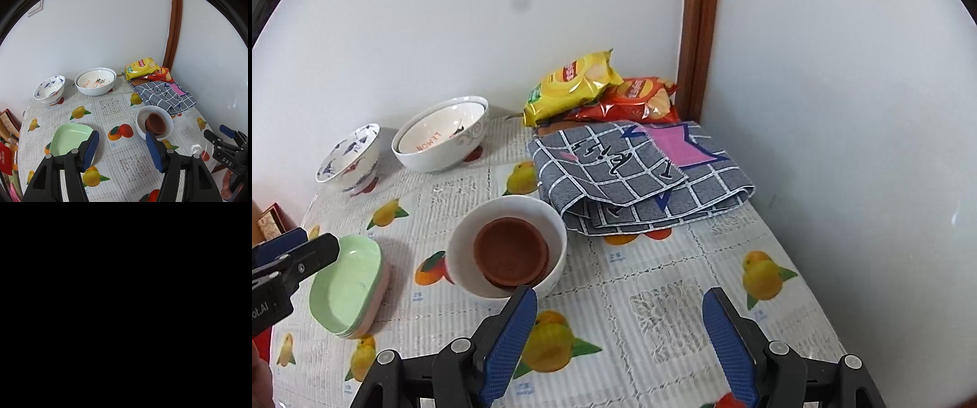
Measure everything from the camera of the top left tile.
* **the blue-patterned bowl @ [49, 89] range from camera:** 391 millimetres
* **the folded grey checked cloth @ [167, 96] distance from lens:** 397 millimetres
* **camera range to point [93, 29]:** 329 millimetres
* **the green plate @ [68, 139] distance to camera:** 256 millimetres
* **closer to viewer the larger white bowl @ [96, 81] vs the brown bowl @ [155, 123]:** the brown bowl
* **point [112, 103] camera depth:** 385 millimetres
* **point [79, 131] depth (from camera):** 275 millimetres
* **farther from lens, point [181, 40] or point [125, 184]:** point [181, 40]
